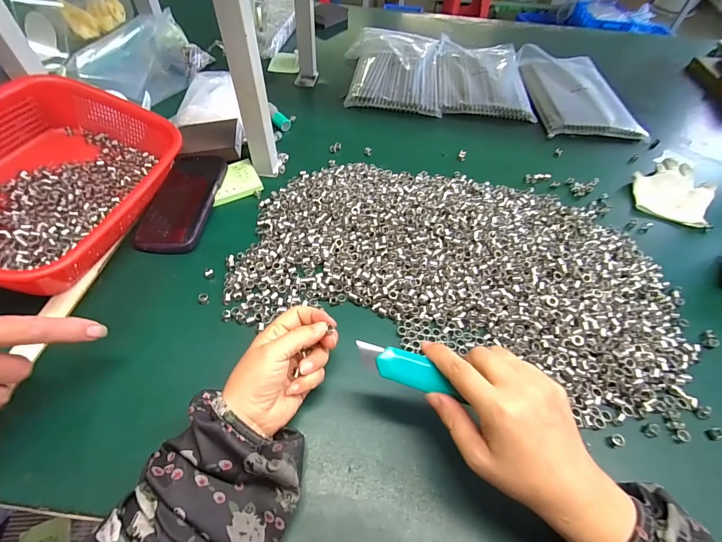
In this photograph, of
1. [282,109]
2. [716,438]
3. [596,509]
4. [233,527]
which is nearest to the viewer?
[596,509]

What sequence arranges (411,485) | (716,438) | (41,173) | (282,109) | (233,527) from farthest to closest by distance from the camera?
1. (282,109)
2. (41,173)
3. (716,438)
4. (411,485)
5. (233,527)

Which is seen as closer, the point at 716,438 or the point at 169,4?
the point at 716,438

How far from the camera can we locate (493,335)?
0.370 m

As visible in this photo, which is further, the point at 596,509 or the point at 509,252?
the point at 509,252

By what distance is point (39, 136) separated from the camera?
1.576 ft

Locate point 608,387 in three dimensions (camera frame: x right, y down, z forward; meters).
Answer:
(0.245, 0.116, 0.343)

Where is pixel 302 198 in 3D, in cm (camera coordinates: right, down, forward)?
(-8.0, -10.0, 47.6)

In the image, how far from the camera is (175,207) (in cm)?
48.4

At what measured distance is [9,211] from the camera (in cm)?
40.2

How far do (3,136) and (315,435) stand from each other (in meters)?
0.535

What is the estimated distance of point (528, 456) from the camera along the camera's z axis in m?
0.216

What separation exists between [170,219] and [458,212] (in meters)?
0.386

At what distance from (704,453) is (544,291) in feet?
0.675

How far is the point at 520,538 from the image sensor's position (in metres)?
0.272

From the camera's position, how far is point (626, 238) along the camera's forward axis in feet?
1.517

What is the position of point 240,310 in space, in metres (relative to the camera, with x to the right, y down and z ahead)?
(-0.132, 0.043, 0.380)

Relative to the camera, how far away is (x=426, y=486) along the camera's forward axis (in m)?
0.292

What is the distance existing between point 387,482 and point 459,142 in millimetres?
540

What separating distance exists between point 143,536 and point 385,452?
0.181 metres

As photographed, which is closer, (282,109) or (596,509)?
(596,509)

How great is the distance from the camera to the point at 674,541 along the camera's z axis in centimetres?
20.3

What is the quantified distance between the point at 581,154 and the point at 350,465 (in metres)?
0.638
